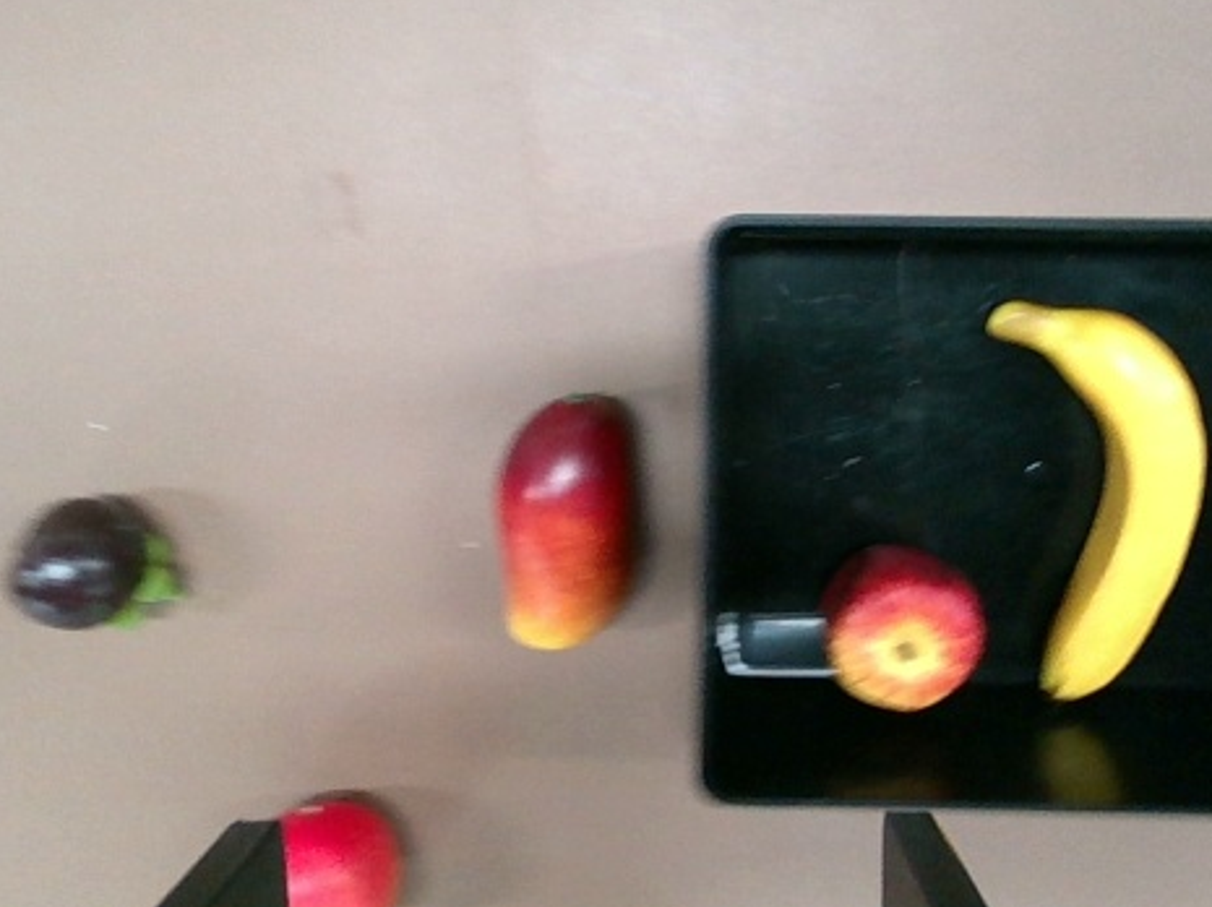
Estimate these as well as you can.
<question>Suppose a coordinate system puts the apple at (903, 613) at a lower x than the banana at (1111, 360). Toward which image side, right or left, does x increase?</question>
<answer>right</answer>
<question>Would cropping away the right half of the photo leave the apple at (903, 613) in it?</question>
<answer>no</answer>
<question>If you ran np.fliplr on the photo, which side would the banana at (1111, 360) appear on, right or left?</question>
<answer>left</answer>
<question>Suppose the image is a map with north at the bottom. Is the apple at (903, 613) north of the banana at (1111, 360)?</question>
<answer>yes</answer>
